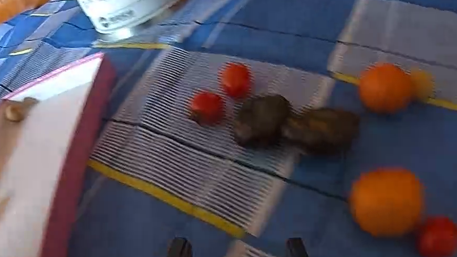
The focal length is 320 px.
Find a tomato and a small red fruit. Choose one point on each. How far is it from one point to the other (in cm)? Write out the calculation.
Tomato: pixel (439, 235), depth: about 14.6 cm
Small red fruit: pixel (206, 105), depth: about 24.5 cm
Offset across the image: about 15.7 cm
Depth offset = 24.5 - 14.6 = 9.9 cm
Total distance = sqrt(offset across the image^2 + depth offset^2) = sqrt(15.7^2 + 9.9^2) = 18.6 cm
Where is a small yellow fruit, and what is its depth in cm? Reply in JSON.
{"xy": [422, 79], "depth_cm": 21.2}
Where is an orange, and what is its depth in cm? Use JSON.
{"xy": [387, 197], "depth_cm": 15.5}
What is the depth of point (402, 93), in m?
0.204
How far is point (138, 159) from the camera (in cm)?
24.7
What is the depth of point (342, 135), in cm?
19.1
